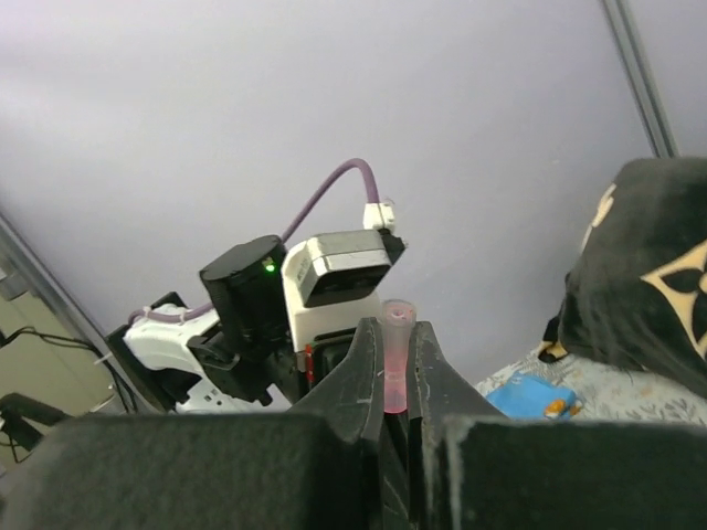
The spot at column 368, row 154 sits 79 centimetres from the camera.
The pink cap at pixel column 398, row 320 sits 13 centimetres from the camera.
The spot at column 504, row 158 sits 81 centimetres from the camera.
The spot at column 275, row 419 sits 3 centimetres from the camera.
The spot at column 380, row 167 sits 80 centimetres from the camera.
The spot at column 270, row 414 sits 3 centimetres from the camera.
